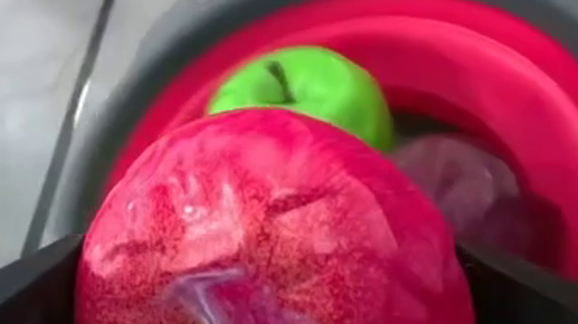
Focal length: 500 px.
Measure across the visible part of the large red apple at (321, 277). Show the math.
Physical size ≈ 6.6 cm
Opposite edges: (78, 277), (464, 277)
Size in the image = 464 - 78 = 386 px
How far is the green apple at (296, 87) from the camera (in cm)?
20.2
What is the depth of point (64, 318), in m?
0.092
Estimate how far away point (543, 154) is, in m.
0.170
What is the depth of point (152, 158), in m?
0.091
